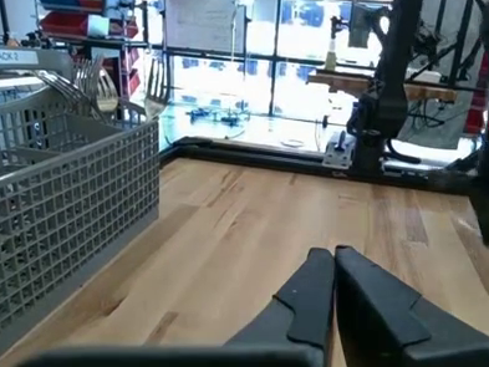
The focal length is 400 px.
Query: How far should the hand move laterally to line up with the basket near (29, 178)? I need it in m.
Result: 0.218 metres left
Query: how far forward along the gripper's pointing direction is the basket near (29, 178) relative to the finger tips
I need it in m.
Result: 0.193 metres
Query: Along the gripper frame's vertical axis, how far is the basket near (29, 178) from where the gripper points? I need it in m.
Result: 0.033 metres down
